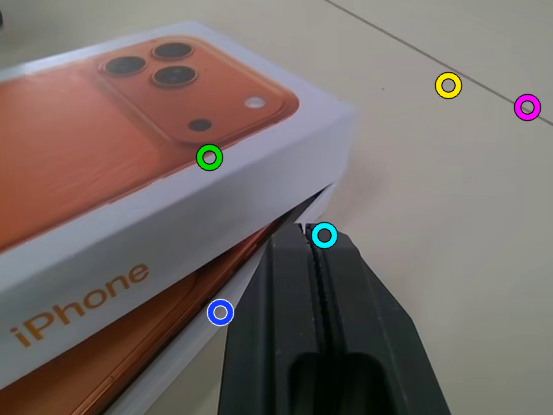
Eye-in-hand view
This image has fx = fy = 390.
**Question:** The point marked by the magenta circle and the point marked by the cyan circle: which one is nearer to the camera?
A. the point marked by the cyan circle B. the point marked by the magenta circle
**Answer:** A

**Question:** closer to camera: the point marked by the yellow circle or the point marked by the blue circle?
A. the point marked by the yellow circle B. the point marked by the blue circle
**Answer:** B

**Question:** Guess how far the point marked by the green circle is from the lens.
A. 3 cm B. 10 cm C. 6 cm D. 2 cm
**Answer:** B

